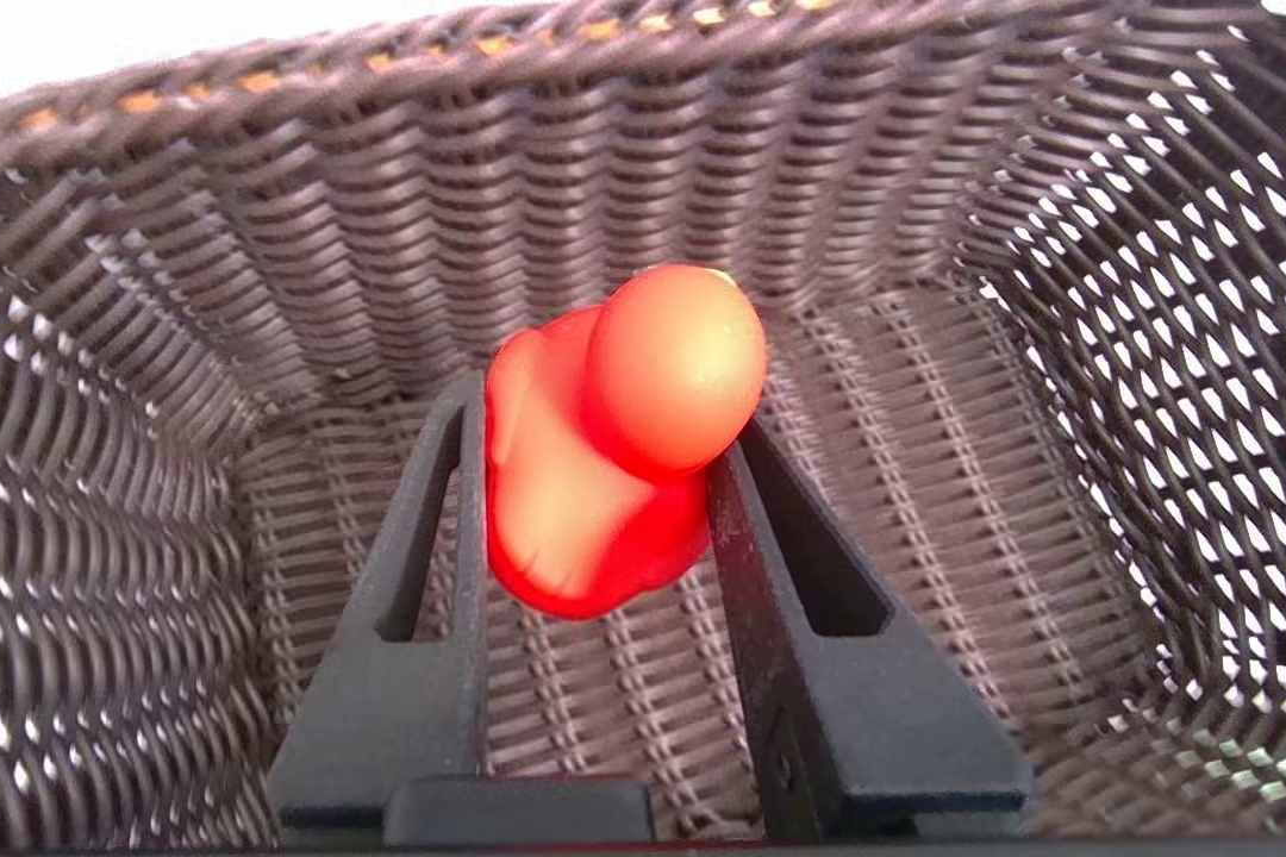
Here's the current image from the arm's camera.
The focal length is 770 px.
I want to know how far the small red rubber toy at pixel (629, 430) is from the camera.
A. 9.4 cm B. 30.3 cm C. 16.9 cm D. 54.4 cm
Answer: A
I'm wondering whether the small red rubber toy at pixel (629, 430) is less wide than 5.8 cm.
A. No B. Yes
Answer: B
